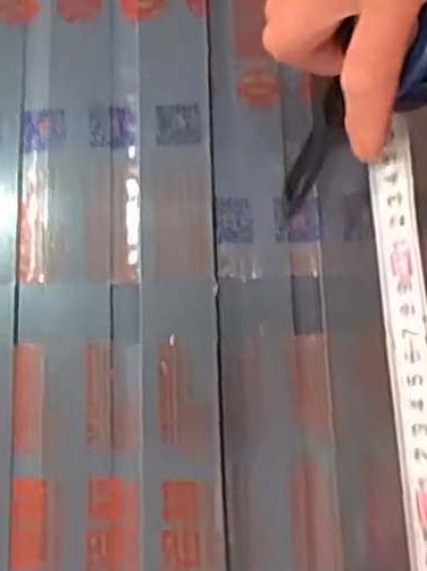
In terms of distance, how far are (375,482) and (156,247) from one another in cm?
15.2

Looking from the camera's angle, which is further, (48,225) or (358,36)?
(48,225)

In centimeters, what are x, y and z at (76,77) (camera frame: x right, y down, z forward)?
(-7.3, -11.1, 38.7)

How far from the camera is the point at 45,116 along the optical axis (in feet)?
1.27

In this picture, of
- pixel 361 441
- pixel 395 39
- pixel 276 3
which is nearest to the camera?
pixel 395 39

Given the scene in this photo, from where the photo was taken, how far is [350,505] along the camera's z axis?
1.194ft

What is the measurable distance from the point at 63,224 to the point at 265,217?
10.4 cm

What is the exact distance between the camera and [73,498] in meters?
0.35

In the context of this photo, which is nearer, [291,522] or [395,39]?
[395,39]

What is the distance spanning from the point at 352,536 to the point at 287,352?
89 millimetres

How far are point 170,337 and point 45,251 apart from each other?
3.08 inches

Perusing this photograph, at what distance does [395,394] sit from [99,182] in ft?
0.57

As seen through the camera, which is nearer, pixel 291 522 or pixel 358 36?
pixel 358 36

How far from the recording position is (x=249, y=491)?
36.3 cm

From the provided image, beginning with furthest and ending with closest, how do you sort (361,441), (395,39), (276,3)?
1. (361,441)
2. (276,3)
3. (395,39)

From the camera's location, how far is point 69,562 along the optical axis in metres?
0.35

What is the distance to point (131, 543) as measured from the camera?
0.35 metres

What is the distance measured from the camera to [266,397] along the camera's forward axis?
375 millimetres

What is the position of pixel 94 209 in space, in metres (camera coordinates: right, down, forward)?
(-0.062, -0.039, 0.378)

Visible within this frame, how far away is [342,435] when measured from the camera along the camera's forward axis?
37.3cm

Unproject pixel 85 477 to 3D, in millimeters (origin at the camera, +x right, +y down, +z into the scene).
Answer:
(-61, 90, 352)

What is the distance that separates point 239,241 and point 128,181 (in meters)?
0.07

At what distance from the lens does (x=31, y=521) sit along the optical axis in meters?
0.35
